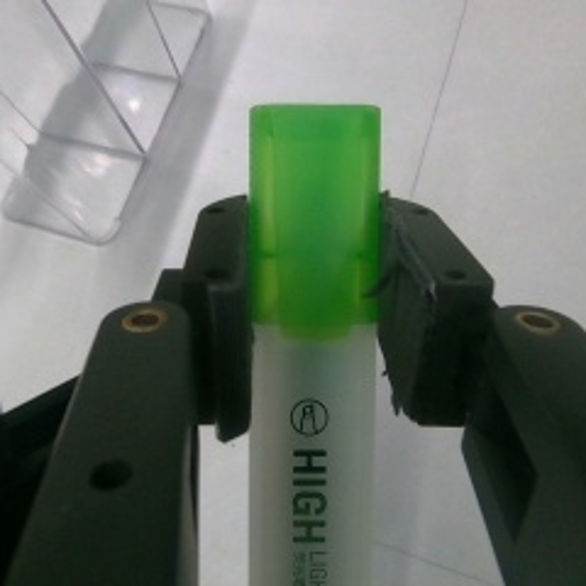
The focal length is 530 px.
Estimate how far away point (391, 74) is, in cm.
23.0
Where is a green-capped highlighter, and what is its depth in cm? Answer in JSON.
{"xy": [321, 338], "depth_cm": 9.2}
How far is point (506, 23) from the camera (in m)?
0.230
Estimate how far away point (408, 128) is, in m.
0.221
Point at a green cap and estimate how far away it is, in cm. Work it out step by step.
Position in the image: (316, 206)
Opposite edges: (314, 106), (314, 338)
Size in pixels = 338 - 106 = 232 px
Real size ≈ 3.9 cm
Distance = focal length · real size / size in pixels = 530 · 3.9 / 232 = 8.9 cm
